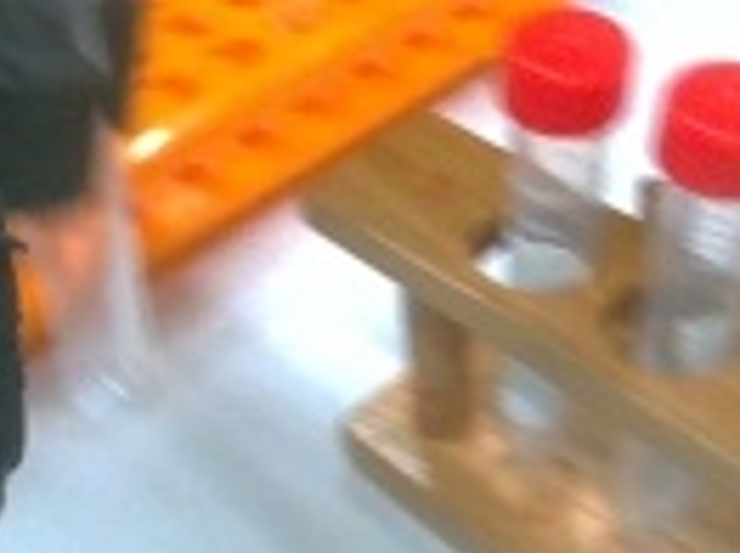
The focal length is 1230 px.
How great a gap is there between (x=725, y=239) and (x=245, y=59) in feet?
0.655

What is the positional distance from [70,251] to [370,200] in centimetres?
7.8

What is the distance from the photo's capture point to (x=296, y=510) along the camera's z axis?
287 mm

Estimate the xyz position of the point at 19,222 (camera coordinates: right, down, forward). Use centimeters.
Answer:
(-4.4, -0.7, 15.9)

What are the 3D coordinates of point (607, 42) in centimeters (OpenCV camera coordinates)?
(3.6, -3.5, 18.0)

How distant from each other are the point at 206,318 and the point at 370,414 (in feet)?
0.231

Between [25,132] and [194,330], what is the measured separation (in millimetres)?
187

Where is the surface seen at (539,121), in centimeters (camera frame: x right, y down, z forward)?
(2.6, -2.3, 18.1)

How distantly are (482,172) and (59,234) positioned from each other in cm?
9.5

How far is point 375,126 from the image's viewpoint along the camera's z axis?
369mm

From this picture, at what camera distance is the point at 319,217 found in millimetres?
235

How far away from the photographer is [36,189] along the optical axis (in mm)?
153

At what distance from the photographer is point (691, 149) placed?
0.165 meters

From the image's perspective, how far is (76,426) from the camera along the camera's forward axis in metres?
0.314

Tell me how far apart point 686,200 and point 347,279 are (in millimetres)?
175

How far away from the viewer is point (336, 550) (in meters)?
0.279

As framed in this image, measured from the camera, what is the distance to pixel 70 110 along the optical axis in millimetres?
147

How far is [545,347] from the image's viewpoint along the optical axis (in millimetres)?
201
